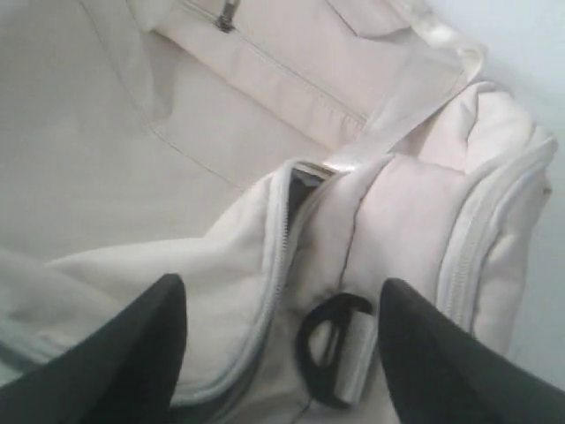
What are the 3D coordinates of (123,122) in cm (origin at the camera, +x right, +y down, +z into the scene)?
(-12.4, -5.6, 34.4)

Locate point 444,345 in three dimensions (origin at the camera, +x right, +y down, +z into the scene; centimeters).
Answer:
(3.1, 2.9, 8.3)

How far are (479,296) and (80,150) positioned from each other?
285 millimetres

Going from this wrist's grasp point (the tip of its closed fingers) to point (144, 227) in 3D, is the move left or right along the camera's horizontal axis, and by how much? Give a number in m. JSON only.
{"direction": "left", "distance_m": 0.100}

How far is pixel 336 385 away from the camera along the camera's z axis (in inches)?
7.17

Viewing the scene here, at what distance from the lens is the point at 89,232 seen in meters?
0.311

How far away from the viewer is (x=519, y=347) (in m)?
0.303

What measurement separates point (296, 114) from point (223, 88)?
62 millimetres

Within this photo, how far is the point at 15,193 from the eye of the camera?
0.987 feet

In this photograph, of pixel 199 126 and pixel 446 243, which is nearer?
pixel 446 243

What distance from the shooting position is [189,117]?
0.340 meters

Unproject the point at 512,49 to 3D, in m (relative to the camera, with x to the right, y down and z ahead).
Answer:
(0.195, -0.122, 0.371)

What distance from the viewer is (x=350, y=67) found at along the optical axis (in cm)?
32.7

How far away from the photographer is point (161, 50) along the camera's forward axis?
346 millimetres

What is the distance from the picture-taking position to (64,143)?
0.321 meters

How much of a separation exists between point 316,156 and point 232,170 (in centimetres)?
6.4

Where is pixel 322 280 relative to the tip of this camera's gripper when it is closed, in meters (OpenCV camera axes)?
(0.019, 0.006, 0.071)

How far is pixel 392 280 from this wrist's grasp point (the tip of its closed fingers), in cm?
3.2

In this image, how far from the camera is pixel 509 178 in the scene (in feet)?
0.576

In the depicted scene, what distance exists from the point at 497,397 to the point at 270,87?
287 millimetres

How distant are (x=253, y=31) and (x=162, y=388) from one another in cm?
29.3

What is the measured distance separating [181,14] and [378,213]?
0.244 m

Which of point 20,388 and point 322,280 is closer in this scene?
point 20,388

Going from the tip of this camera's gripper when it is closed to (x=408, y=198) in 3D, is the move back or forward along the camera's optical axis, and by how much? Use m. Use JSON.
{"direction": "forward", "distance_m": 0.067}

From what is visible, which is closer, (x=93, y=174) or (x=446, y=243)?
(x=446, y=243)

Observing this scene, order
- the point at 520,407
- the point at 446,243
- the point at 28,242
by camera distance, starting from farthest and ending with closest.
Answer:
1. the point at 28,242
2. the point at 446,243
3. the point at 520,407

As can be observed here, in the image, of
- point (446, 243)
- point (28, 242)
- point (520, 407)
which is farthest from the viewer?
point (28, 242)
